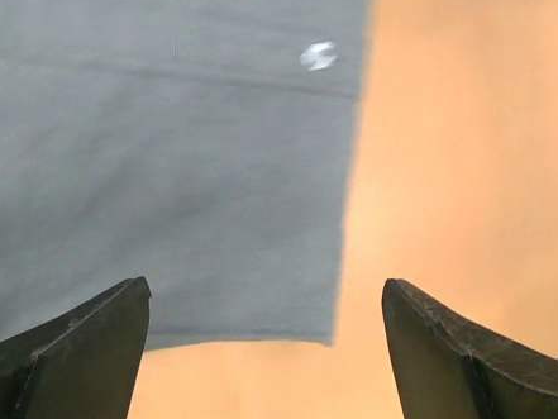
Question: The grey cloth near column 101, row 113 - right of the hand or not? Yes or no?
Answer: No

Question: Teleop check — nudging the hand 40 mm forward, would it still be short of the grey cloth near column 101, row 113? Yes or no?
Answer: Yes

